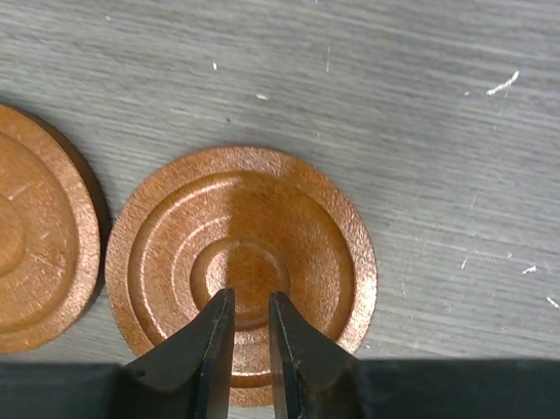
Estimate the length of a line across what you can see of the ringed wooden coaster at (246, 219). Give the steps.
Real size ≈ 10.7 cm
Edge pixels: (123, 209), (365, 331)
Apparent size = √((365 − 123)² + (331 − 209)²) = 271 px
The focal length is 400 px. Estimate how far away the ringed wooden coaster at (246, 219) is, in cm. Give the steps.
Depth = focal length × real size ÷ apparent size = 400 × 10.7 ÷ 271 = 15.8 cm
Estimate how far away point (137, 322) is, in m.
0.167
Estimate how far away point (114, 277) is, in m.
0.165
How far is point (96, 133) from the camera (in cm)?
16.3
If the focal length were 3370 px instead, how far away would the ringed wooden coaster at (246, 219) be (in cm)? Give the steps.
Depth = focal length × real size ÷ apparent size = 3370 × 10.7 ÷ 271 = 133.1 cm
